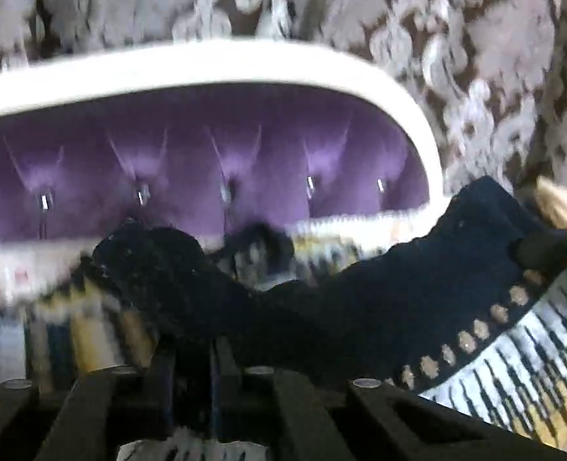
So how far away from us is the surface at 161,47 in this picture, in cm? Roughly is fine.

roughly 44 centimetres

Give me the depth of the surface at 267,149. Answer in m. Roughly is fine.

roughly 0.48 metres

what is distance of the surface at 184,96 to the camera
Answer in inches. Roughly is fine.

roughly 17 inches

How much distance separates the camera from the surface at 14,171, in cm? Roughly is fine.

roughly 39 centimetres

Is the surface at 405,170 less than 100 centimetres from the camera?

yes

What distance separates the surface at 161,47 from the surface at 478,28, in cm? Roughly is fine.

roughly 40 centimetres

